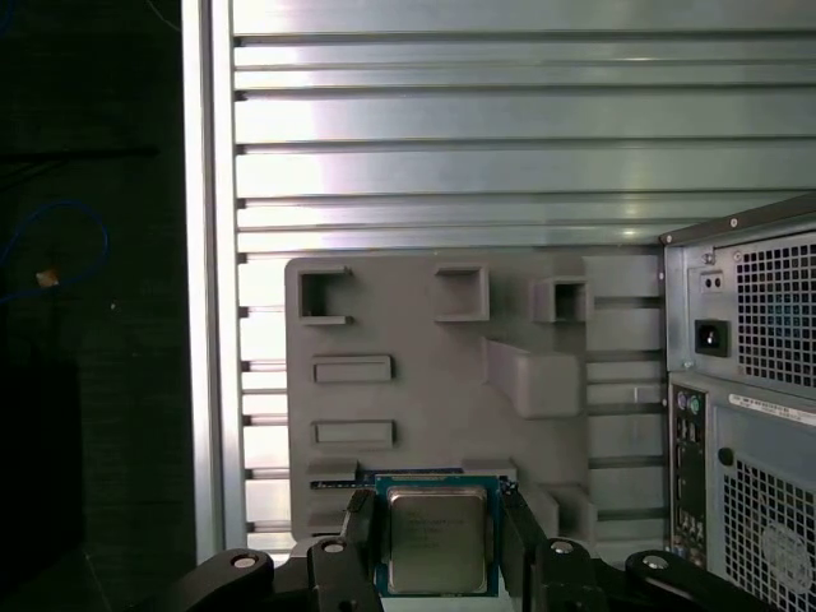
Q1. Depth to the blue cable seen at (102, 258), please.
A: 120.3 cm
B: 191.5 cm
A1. A

